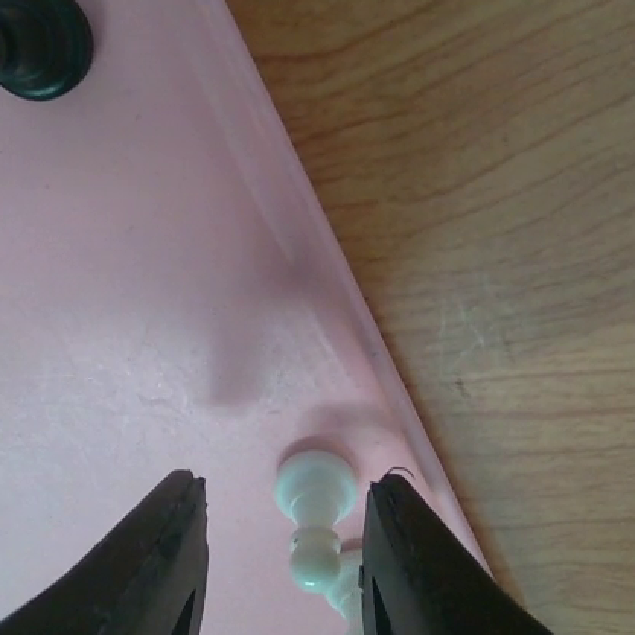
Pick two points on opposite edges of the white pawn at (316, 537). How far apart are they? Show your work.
Real size ≈ 2.4 cm
Endpoints: (316, 451), (316, 593)
Size in pixels = 593 − 451 = 142 px
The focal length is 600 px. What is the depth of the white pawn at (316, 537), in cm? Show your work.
Depth = focal length × real size ÷ size in pixels = 600 × 2.4 ÷ 142 = 10.1 cm
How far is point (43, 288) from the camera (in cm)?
10.1
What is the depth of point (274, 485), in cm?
11.7
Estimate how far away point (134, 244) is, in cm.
9.7
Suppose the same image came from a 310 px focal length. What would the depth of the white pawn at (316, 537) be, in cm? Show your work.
Depth = focal length × real size ÷ size in pixels = 310 × 2.4 ÷ 142 = 5.2 cm
